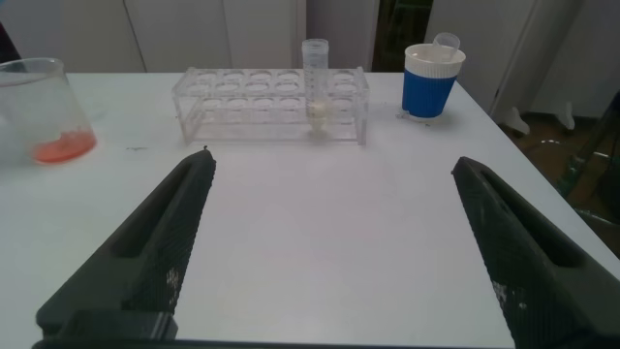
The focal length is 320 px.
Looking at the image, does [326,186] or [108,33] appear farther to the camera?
[108,33]

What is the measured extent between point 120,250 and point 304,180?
280 millimetres

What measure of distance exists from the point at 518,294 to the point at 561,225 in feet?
0.941

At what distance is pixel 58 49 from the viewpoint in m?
1.188

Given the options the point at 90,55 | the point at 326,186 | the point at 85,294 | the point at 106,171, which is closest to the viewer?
the point at 85,294

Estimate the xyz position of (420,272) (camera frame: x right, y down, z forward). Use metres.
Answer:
(0.095, 0.079, 0.263)

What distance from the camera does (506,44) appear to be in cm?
138.5

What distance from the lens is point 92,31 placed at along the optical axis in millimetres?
1224

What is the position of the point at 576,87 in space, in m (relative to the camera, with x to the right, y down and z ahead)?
(1.477, -0.497, 1.707)

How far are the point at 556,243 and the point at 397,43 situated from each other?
10.047ft

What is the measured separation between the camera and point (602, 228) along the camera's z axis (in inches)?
43.84

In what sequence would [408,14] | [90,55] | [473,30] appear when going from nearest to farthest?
[90,55] → [473,30] → [408,14]

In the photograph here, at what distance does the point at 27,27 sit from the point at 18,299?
4.312 ft

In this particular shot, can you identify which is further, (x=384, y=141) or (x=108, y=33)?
(x=108, y=33)

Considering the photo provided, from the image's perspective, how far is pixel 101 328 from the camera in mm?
61

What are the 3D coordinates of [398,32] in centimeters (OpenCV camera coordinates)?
(79.8, -128.1, 275.0)

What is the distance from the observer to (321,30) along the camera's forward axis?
1.201 meters

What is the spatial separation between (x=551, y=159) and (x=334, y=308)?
1.732 metres

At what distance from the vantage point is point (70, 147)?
15.04 inches

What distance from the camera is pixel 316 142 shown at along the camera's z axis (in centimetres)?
41.6

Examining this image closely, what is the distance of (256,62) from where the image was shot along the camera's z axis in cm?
123.8

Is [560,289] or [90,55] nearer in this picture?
[560,289]

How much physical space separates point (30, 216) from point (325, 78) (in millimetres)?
346
